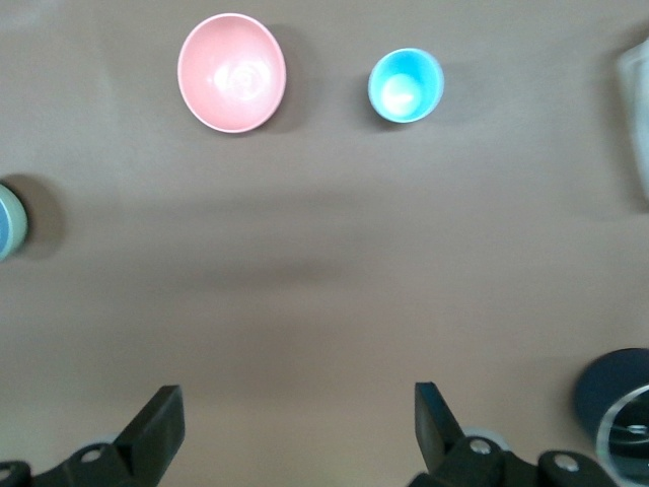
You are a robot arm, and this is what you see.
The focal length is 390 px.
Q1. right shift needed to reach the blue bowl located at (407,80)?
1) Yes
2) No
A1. 1) Yes

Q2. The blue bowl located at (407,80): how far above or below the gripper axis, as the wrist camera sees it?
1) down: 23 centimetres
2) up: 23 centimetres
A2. 2) up: 23 centimetres

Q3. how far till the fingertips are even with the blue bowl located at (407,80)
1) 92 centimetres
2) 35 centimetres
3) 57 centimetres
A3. 2) 35 centimetres

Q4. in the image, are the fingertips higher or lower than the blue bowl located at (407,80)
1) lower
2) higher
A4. 1) lower

